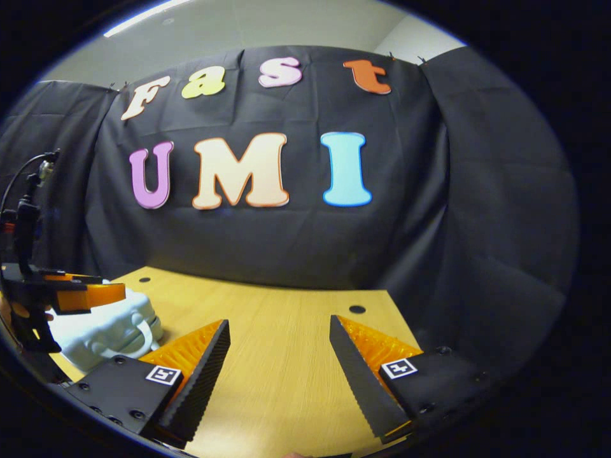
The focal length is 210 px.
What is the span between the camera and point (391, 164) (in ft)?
2.20

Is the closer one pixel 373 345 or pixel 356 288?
pixel 373 345

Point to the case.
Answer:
[104,331]

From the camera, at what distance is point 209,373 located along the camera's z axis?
0.07m

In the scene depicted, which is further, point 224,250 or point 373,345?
point 224,250

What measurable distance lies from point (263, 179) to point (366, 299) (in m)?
0.61

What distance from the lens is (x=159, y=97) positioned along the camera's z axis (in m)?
0.58

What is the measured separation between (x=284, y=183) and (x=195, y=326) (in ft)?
1.94

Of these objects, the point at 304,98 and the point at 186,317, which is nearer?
the point at 186,317

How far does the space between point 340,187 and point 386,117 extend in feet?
1.30

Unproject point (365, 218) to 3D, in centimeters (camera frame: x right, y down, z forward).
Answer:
(21.4, -4.2, 69.8)

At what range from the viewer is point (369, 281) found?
748 millimetres

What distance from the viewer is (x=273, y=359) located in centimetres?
37.0

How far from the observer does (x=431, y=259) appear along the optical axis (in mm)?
736

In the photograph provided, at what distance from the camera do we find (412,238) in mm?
733

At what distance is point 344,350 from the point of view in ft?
0.36

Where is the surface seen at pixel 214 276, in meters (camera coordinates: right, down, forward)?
(-0.365, 0.218, 0.740)

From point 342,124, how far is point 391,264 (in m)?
0.63
